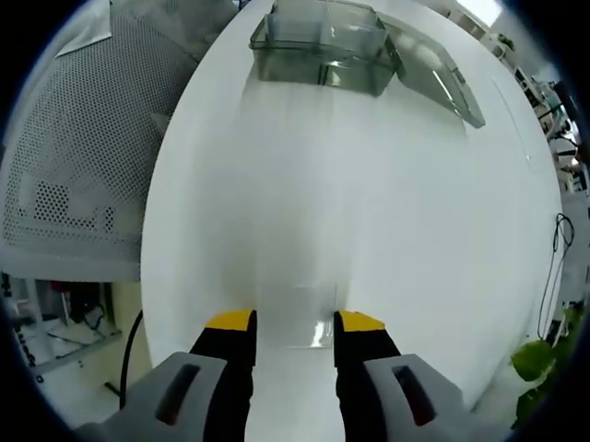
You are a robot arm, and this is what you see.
Which is closer to where the photo was taken from, pixel (x=206, y=246) or pixel (x=236, y=317)? Answer in JSON.
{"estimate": "pixel (x=236, y=317)"}
Which is further into the scene, pixel (x=222, y=94) or pixel (x=162, y=338)? Answer in JSON.
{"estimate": "pixel (x=222, y=94)"}
What distance separates pixel (x=380, y=288) from the camera? Answer in centimeters. Answer in JSON.
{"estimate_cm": 12.2}
What's the camera depth reading for pixel (x=302, y=322)? Answer in centimeters. Answer in JSON.
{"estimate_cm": 11.9}
How far is pixel (x=266, y=180) from me, looking through this camera? Answer in centimeters. Answer in JSON.
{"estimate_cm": 12.8}
Report the point-to-point distance between pixel (x=266, y=180) and pixel (x=302, y=322). Answer in centimeters. Answer in JSON.
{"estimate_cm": 9.9}
